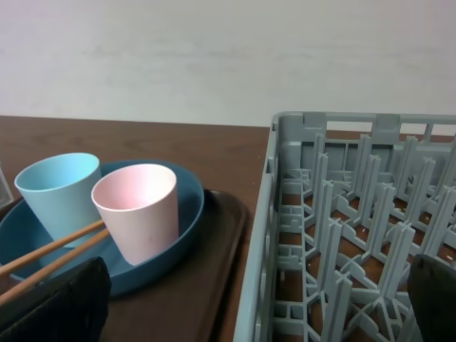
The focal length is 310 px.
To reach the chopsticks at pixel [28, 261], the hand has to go left.
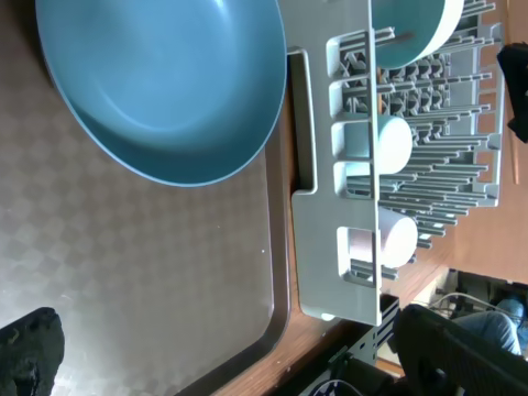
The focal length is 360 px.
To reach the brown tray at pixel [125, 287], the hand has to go left.
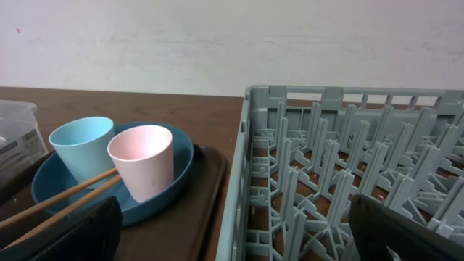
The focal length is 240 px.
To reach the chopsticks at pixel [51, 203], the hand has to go left.
